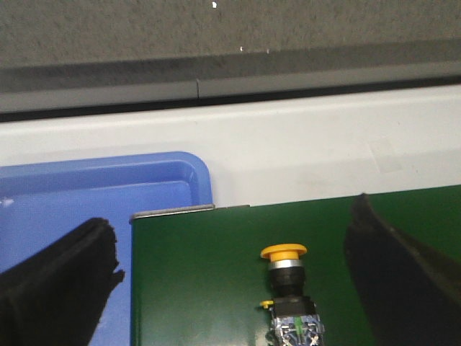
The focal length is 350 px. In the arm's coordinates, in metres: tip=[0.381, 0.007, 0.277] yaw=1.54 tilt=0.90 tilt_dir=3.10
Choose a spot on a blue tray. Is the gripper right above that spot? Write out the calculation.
Blue tray: at (47, 198)
Spot straight below the gripper: (216, 326)
Error right in the picture ~ -0.191 m
Error up in the picture ~ 0.131 m
Picture right, in the arm's axes = (cos(yaw), sin(yaw)) = (cos(1.54), sin(1.54)) = (0.031, 1.000)
Picture up, in the arm's axes = (-sin(yaw), cos(yaw)) = (-1.000, 0.031)
Move = error right * picture right + error up * picture up = -0.191 * (0.031, 1.000) + 0.131 * (-1.000, 0.031) = (-0.137, -0.187) m
New position = tip + move = (0.381, 0.007) + (-0.137, -0.187) = (0.244, -0.180) m
Distance to move = sqrt((-0.137)**2 + (-0.187)**2) = 0.232 m
Lined up (within 0.02 m)? 0.232 >= 0.02, so no
